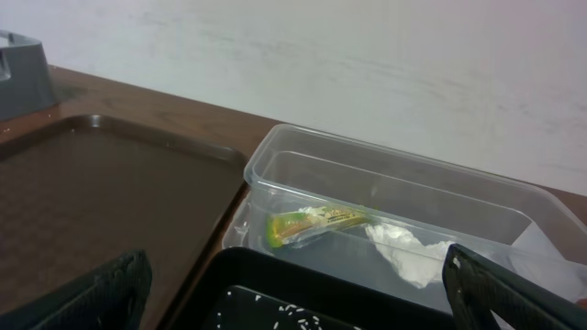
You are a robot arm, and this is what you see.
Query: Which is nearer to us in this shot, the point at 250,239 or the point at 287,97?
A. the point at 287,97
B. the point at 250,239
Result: B
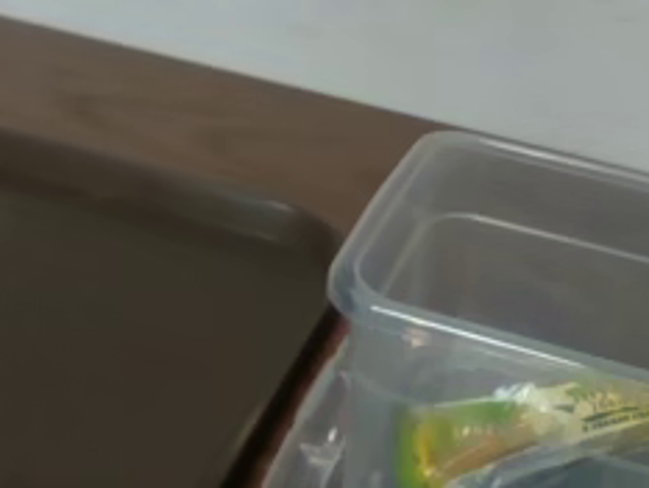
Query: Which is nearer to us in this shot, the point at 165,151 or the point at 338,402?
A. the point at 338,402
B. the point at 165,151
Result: A
